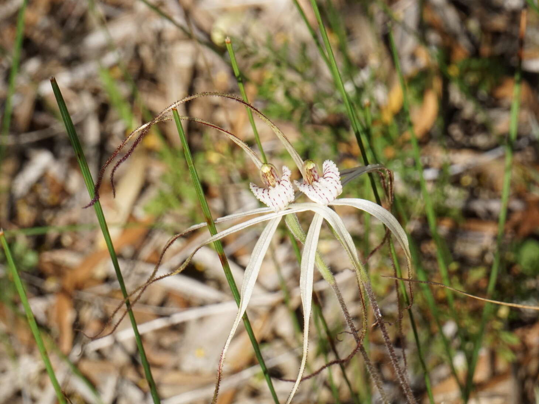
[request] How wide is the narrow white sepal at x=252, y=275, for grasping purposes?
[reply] 4 mm
